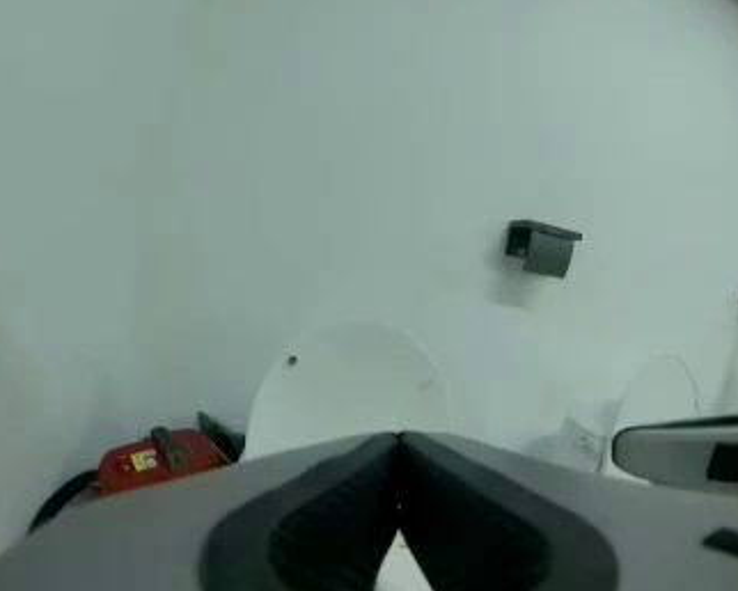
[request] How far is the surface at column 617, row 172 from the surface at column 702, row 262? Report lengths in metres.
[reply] 0.511m.
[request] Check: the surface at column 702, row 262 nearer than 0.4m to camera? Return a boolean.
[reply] False
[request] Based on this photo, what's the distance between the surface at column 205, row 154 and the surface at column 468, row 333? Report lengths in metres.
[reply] 0.881m.
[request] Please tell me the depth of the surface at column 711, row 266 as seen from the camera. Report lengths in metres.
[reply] 0.935m.
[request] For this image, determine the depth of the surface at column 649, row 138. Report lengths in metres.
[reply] 0.860m.
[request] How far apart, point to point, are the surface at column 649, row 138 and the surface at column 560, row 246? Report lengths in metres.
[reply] 0.570m.
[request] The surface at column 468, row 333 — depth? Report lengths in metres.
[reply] 0.946m.
